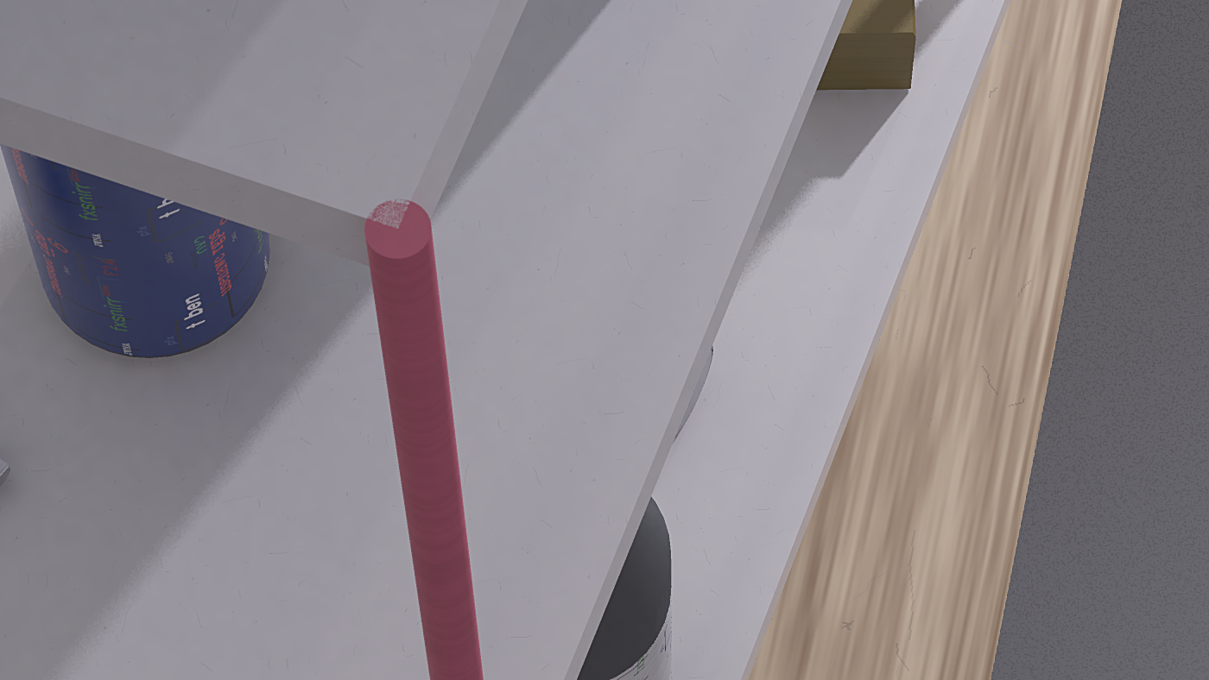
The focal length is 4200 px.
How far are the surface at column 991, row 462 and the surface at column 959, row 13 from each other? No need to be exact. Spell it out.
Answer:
fifteen centimetres
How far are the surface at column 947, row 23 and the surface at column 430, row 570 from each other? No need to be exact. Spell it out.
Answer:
sixty-four centimetres
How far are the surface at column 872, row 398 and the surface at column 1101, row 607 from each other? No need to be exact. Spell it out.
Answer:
ninety-five centimetres
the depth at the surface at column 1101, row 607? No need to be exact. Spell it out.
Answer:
two hundred twenty-three centimetres
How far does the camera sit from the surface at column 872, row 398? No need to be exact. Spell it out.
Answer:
one hundred thirty-one centimetres
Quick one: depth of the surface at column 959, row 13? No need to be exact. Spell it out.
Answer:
one hundred thirty-five centimetres
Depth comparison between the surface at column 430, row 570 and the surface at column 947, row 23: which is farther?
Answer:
the surface at column 947, row 23
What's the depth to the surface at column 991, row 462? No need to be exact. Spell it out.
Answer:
one hundred thirty centimetres
